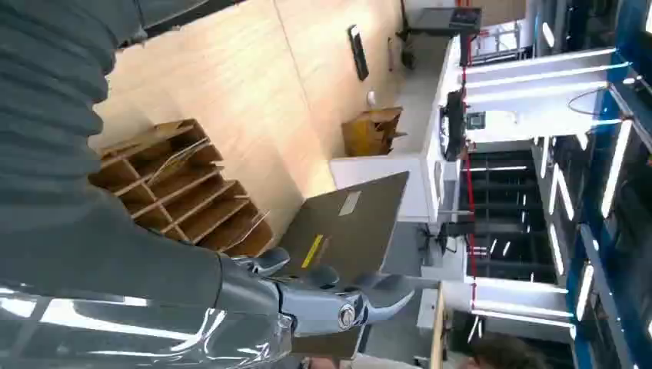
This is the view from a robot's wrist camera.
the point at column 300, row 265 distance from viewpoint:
552 mm
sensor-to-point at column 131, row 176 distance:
319 mm
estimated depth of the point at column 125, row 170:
317 mm
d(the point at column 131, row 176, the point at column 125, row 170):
7 mm
